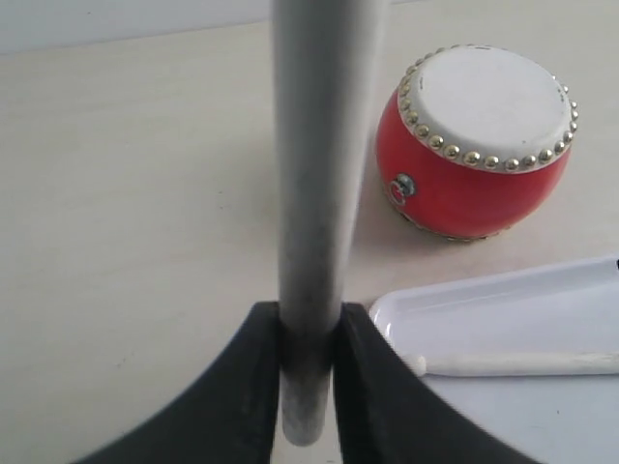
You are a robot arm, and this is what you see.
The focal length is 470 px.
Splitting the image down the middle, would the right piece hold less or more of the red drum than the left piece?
More.

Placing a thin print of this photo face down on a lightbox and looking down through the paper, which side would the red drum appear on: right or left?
Left.

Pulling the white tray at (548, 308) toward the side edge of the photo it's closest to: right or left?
Right.

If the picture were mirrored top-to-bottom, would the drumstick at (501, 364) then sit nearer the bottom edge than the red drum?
No.

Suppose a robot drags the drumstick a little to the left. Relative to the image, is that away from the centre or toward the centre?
Toward the centre.

